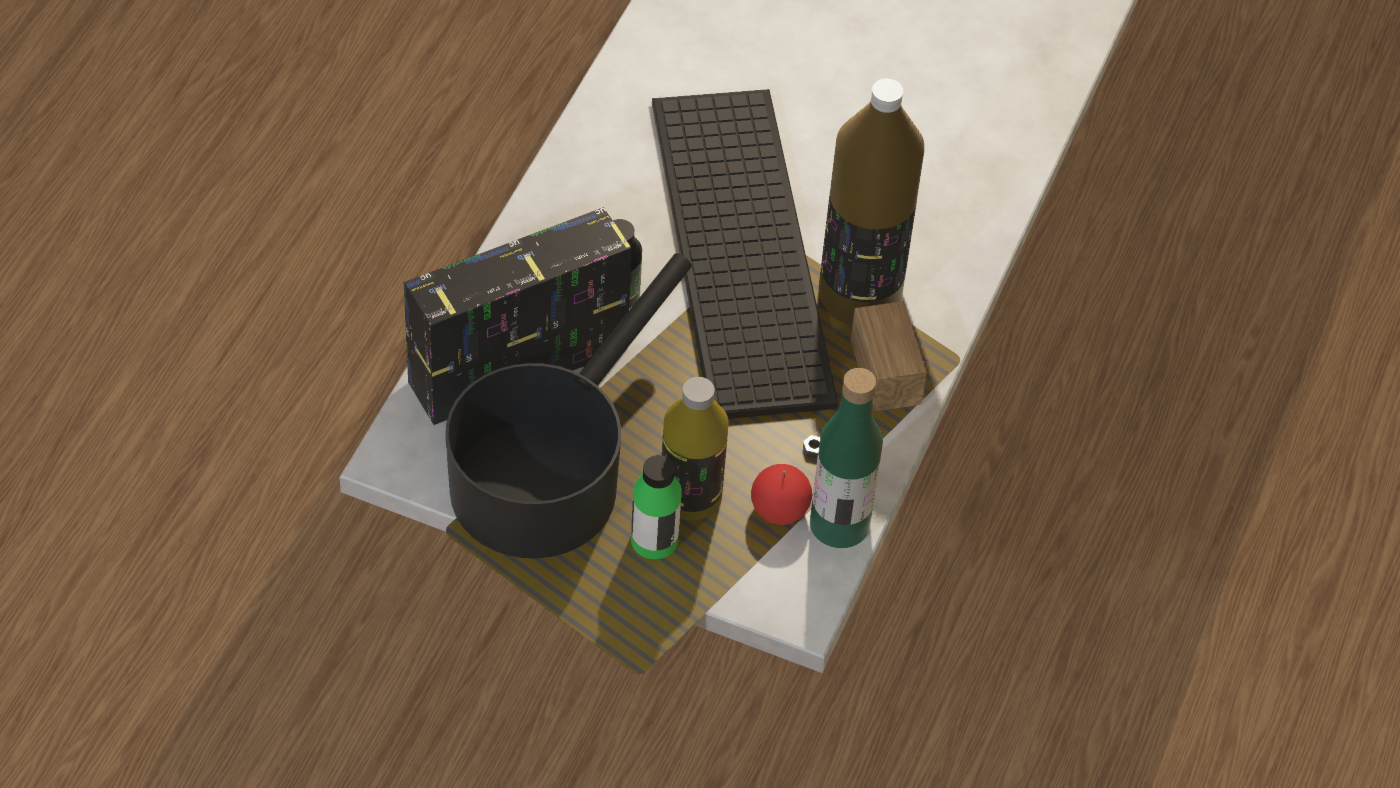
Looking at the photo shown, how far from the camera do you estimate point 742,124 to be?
342.1cm

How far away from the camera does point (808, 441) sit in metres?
3.17

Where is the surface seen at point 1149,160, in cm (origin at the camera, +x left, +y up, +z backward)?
(-63.3, 32.9, -445.5)

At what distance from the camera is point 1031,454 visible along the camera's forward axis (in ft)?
13.55

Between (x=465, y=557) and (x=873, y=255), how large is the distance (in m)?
0.99

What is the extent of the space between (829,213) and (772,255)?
13.7cm

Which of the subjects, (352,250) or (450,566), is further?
(352,250)

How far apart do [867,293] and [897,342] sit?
0.231ft

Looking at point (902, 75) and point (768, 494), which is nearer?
point (768, 494)

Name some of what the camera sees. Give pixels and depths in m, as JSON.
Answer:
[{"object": "nut", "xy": [810, 442], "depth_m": 3.178}]

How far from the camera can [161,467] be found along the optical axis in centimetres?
405.5

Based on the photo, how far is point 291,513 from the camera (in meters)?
4.02

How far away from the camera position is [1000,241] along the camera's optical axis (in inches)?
132.26

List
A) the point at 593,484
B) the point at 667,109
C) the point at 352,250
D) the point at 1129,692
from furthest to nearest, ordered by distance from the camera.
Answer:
the point at 352,250, the point at 1129,692, the point at 667,109, the point at 593,484

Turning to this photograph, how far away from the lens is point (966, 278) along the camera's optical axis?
332.6cm

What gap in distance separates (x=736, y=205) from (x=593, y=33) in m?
1.26

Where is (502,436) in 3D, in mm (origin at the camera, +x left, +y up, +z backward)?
(198, -43, -3167)

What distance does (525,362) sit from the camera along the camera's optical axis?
3.17 m
